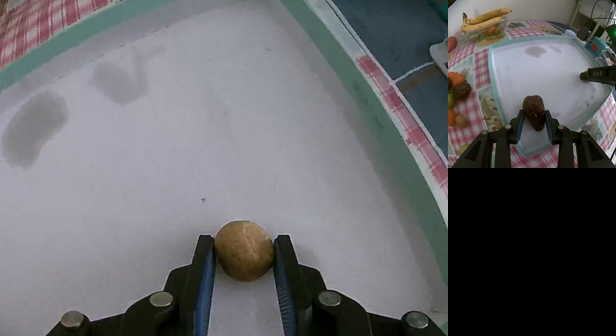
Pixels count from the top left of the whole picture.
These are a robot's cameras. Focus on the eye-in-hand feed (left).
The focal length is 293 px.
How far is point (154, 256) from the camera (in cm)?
12.8
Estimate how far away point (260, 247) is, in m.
0.109
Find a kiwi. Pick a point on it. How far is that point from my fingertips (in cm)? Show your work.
Where the fingertips would meet: pixel (243, 249), depth: about 12.9 cm
Kiwi: pixel (243, 255), depth: about 10.7 cm
Forward = object depth - fingertip depth = 10.7 - 12.9 = -2.2 cm
Right of the fingertips: about 0.0 cm
Down from the fingertips: about -0.4 cm
Total distance = sqrt(forward^2 + right^2 + down^2) = sqrt((-2.2)^2 + 0.0^2 + (-0.4)^2) = 2.2 cm
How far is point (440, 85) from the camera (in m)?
0.159
